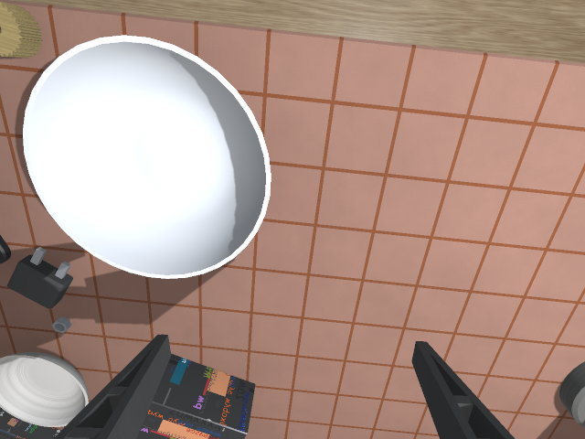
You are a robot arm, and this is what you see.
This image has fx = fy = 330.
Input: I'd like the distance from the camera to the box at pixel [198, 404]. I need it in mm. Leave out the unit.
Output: 298
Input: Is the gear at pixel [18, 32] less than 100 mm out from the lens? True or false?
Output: False
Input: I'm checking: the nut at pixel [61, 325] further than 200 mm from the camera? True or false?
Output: True
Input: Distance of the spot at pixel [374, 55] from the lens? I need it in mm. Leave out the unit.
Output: 218
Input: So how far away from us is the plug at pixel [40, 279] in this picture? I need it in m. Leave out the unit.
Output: 0.279
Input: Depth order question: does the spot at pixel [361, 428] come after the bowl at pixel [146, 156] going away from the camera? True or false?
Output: True
